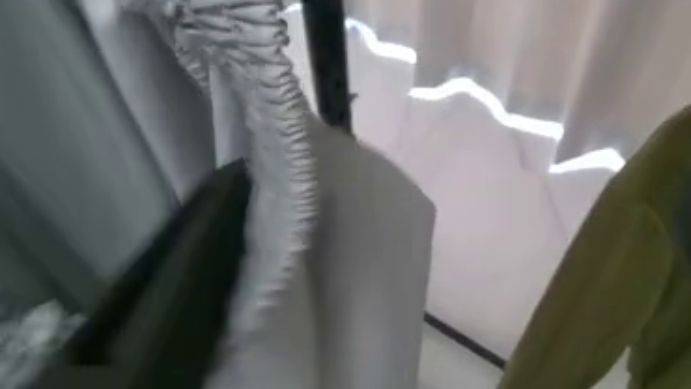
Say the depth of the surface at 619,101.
1219 mm

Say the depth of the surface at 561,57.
1244 mm

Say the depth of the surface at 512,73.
1361 mm

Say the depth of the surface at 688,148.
361 mm

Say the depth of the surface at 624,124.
1253 mm

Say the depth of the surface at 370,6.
1525 mm

